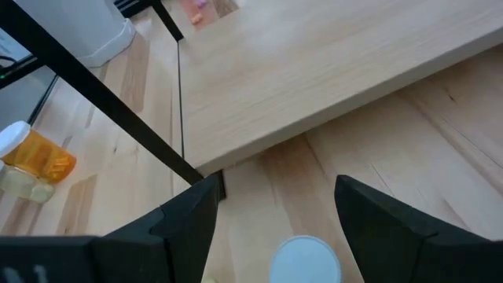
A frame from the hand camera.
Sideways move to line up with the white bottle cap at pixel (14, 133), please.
260 mm to the left
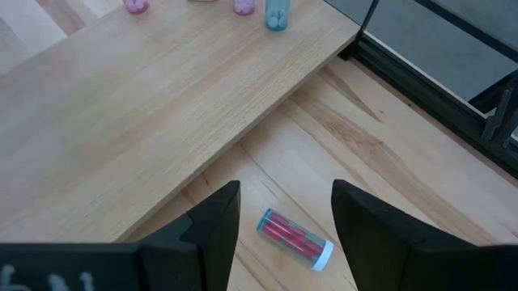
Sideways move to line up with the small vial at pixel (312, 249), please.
30 mm to the right
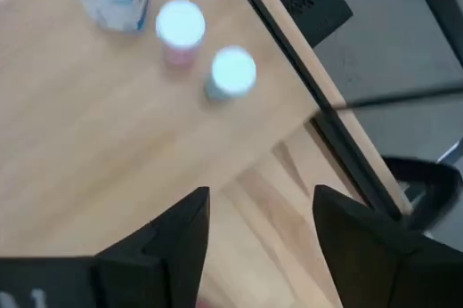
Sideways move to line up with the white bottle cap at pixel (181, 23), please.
41 mm to the left
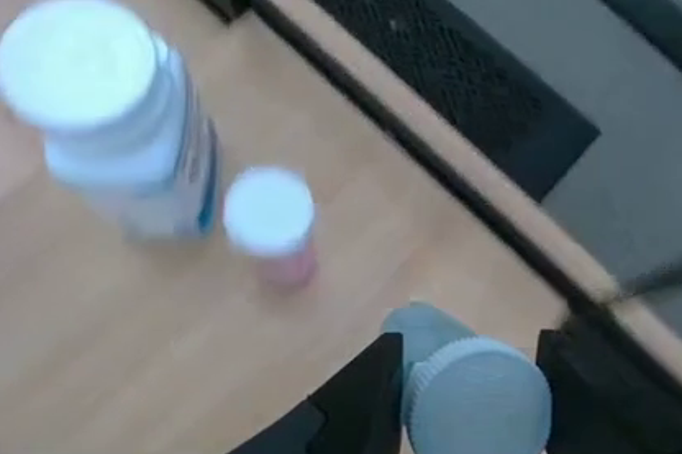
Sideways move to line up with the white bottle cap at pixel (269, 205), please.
55 mm to the left
